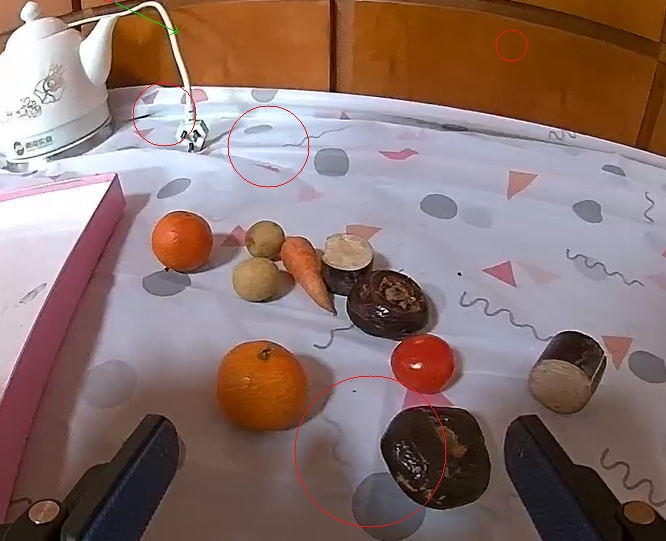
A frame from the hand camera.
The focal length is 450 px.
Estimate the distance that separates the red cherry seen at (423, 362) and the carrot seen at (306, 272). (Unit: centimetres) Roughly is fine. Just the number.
9
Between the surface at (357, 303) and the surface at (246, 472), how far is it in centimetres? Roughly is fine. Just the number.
11
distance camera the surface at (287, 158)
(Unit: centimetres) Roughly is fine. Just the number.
39
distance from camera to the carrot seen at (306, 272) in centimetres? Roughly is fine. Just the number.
26
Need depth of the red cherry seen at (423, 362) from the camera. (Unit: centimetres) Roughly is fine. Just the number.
20
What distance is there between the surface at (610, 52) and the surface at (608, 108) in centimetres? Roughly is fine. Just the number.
7
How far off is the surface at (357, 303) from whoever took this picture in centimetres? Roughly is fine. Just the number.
24
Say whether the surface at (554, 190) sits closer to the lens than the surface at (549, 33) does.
yep
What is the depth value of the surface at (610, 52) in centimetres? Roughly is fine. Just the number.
39
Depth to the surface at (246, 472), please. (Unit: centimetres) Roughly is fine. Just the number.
17
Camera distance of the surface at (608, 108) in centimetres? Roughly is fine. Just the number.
43
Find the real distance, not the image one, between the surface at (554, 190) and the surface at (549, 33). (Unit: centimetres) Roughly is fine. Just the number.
21
